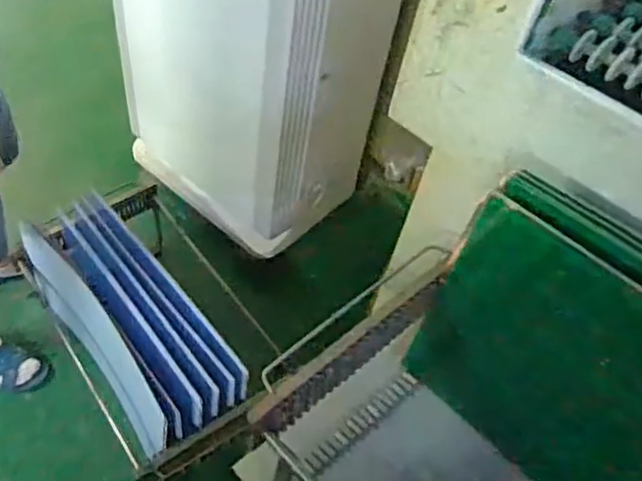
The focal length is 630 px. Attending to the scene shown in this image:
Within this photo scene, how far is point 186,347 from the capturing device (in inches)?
48.34

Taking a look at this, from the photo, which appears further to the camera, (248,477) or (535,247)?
(248,477)

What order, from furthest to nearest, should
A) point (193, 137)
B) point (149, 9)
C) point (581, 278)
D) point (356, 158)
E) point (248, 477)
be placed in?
point (356, 158) → point (193, 137) → point (149, 9) → point (248, 477) → point (581, 278)

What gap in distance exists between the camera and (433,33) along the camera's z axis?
828 millimetres

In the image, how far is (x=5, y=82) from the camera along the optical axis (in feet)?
5.904

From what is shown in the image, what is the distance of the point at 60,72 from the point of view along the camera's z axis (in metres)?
1.870

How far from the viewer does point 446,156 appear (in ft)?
3.044

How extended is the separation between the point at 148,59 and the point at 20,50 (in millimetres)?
664

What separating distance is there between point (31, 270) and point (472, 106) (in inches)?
42.42

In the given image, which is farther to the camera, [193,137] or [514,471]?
[193,137]

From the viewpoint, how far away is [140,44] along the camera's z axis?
148.6 centimetres

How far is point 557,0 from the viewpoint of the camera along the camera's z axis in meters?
0.779

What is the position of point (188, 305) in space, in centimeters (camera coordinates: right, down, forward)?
(-27.9, 13.3, 126.0)

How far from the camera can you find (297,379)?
30.63 inches

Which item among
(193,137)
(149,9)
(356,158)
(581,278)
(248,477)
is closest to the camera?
(581,278)

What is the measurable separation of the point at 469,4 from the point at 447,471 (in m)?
0.622

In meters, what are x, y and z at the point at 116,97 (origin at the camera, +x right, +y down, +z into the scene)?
(-0.662, -0.461, 1.906)

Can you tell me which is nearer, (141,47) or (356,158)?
(141,47)

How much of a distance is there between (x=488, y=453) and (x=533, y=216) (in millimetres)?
413

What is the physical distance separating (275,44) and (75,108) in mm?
956

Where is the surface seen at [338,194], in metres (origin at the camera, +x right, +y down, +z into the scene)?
(0.027, -0.125, 1.741)

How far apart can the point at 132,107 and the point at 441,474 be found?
1.226m
